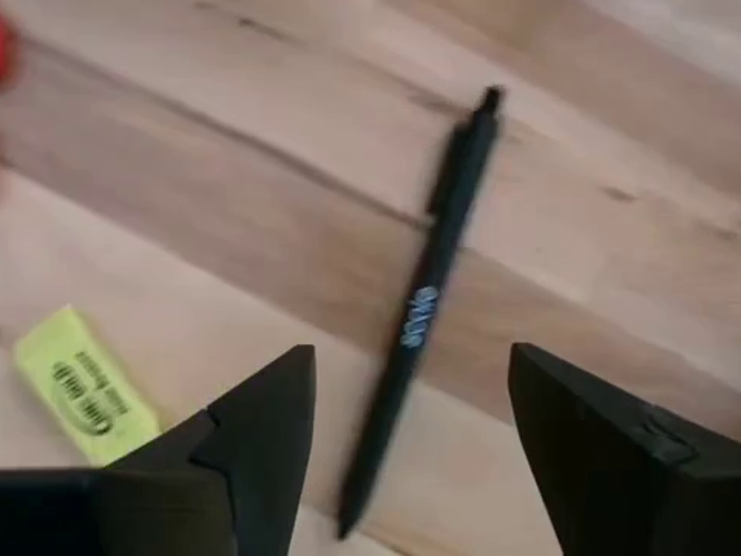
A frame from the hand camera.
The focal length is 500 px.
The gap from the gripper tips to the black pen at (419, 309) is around 4.6 centimetres.
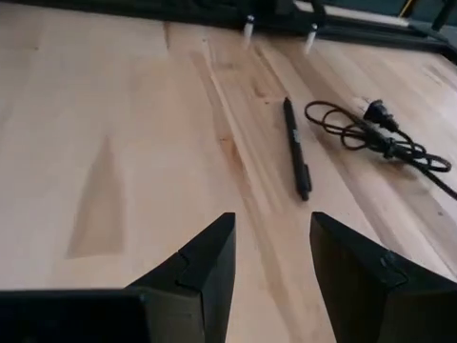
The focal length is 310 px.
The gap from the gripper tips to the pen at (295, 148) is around 18.0 centimetres.
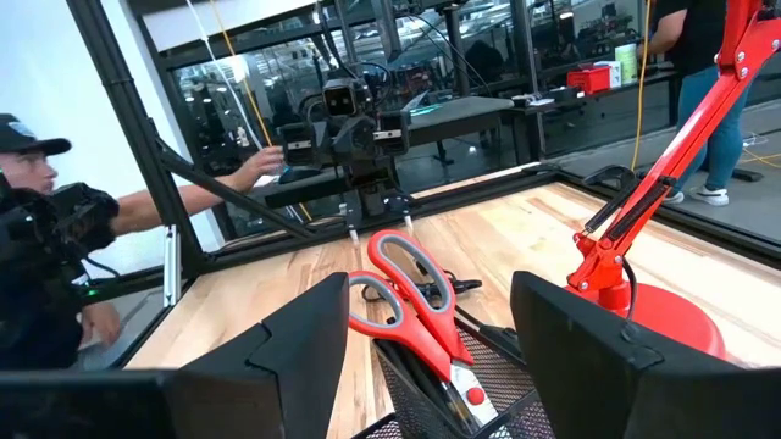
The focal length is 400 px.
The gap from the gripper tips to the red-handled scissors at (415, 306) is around 14.8 centimetres.
